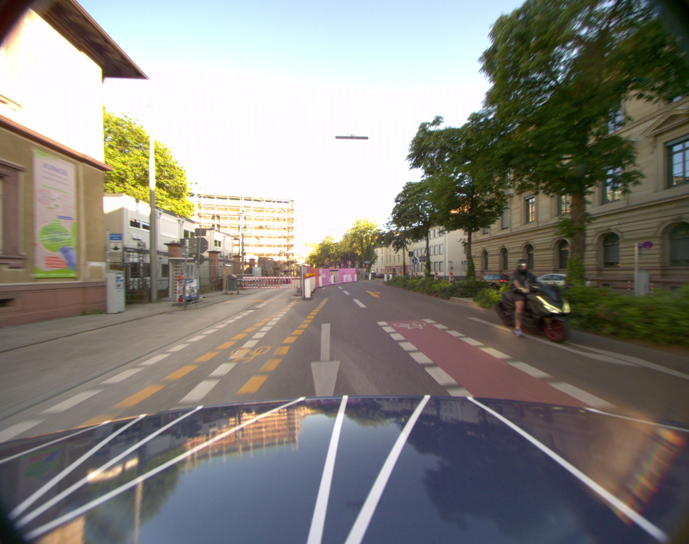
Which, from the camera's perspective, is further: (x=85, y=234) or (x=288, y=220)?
(x=288, y=220)

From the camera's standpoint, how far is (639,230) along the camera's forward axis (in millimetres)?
15368

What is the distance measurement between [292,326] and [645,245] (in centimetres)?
1910

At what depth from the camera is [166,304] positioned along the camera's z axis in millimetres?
12879

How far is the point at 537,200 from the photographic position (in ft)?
75.6

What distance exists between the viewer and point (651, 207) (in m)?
14.7

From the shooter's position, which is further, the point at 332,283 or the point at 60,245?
the point at 332,283

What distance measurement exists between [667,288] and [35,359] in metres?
26.8

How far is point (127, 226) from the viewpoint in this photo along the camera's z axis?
1289cm

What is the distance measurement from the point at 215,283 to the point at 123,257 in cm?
895

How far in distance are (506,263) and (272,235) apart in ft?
151

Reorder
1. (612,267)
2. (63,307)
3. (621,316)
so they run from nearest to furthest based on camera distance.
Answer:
1. (621,316)
2. (63,307)
3. (612,267)

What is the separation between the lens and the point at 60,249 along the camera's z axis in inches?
324

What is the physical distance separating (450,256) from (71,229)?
4743 cm

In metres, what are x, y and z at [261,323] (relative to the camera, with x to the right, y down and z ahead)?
(-2.88, 1.66, 8.32)

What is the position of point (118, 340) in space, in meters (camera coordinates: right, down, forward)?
(-5.93, 1.73, 6.32)

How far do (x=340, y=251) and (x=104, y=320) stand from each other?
56.4 meters

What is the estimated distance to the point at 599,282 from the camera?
17.6 metres

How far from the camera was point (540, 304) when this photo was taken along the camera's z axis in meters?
4.93

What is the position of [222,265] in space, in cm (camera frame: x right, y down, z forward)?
(-1241, -97, 2440)

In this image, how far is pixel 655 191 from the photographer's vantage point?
14651 mm

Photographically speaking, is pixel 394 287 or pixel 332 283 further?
pixel 332 283

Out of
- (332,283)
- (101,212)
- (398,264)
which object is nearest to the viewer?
(101,212)
